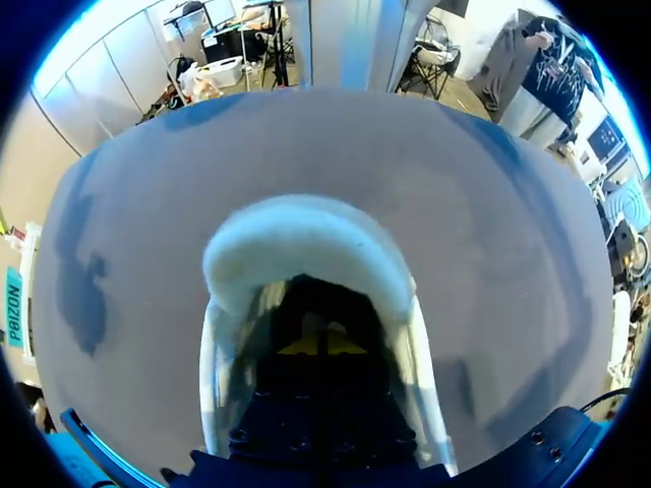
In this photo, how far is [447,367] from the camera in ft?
0.428

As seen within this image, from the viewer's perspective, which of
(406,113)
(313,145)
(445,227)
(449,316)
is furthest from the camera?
(406,113)

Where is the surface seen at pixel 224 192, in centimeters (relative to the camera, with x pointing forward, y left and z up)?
(17.7, 9.1, 5.1)

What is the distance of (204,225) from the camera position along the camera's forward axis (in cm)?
16.6

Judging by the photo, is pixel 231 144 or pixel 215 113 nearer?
pixel 231 144

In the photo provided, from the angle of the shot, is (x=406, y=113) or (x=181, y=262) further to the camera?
(x=406, y=113)

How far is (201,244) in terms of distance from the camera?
0.161 metres

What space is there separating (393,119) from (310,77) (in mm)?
474

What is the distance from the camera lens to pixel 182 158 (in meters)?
0.193

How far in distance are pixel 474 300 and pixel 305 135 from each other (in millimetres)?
224

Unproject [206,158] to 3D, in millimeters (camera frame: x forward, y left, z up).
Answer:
(191, 125, 98)

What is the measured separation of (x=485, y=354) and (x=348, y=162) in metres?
0.217

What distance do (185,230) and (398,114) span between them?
10.56 inches

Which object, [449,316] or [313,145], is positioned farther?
[313,145]

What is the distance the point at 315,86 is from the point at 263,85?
1.753 m

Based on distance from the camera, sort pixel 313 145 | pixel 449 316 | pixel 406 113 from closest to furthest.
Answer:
pixel 449 316 < pixel 313 145 < pixel 406 113

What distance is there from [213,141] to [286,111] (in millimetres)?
92

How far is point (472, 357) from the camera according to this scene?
0.431ft

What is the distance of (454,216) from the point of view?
17.2cm

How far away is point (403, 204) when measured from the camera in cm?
17.4

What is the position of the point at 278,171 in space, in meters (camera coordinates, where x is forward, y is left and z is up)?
(0.184, 0.041, 0.071)

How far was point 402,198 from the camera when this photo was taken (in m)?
0.176

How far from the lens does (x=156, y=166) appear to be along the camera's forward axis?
0.192m
